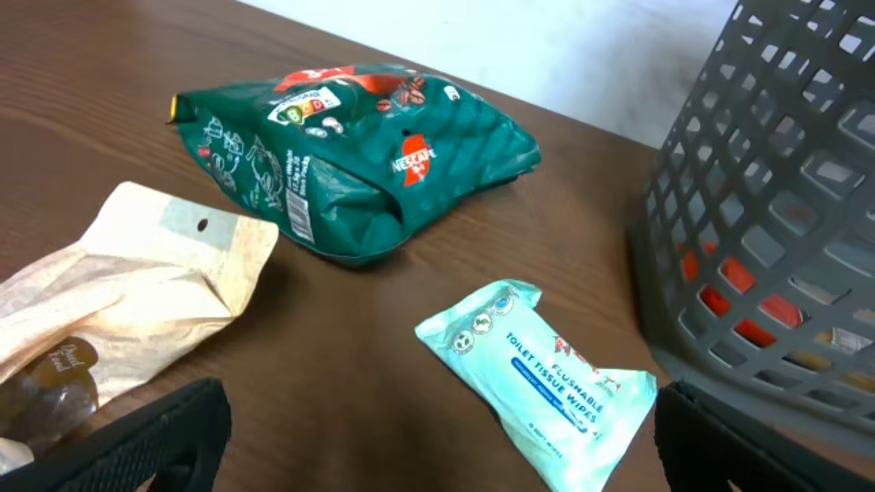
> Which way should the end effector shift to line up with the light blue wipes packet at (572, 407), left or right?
right
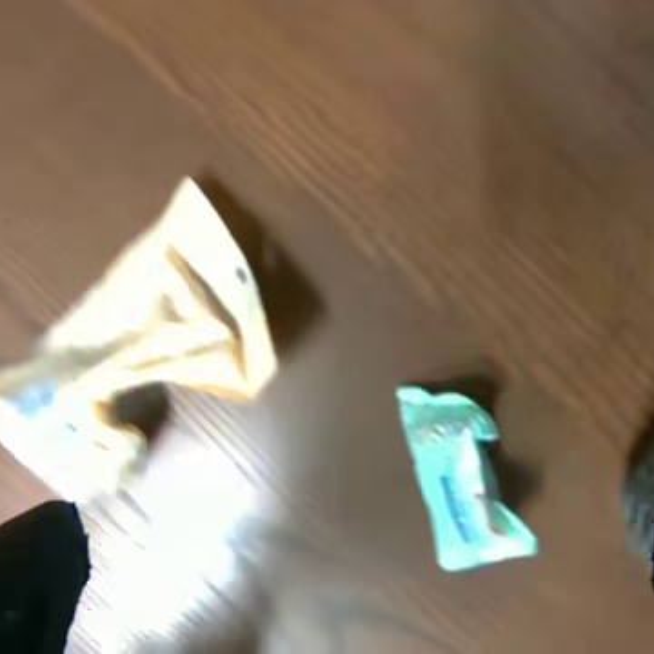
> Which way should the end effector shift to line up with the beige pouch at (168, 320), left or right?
left
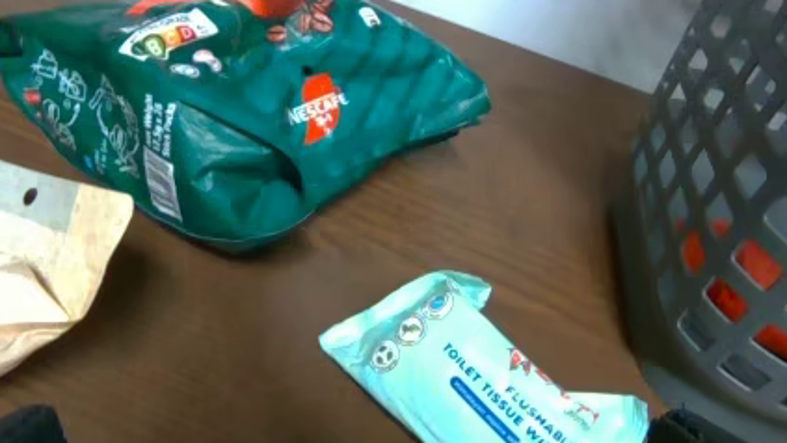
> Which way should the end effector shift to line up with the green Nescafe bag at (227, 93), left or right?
left
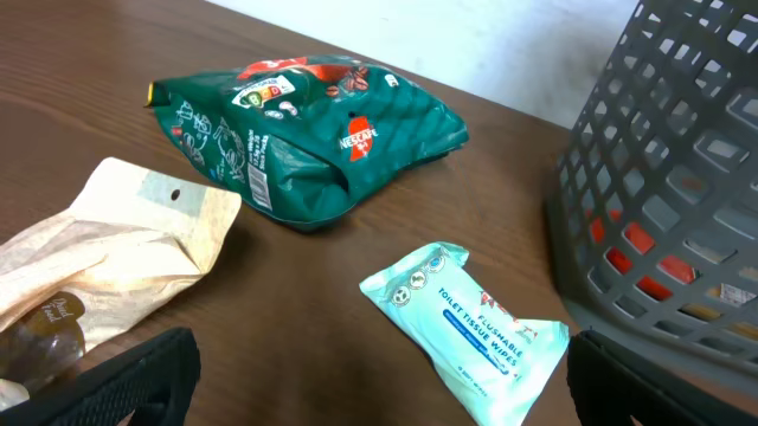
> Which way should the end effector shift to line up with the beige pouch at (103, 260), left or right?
left
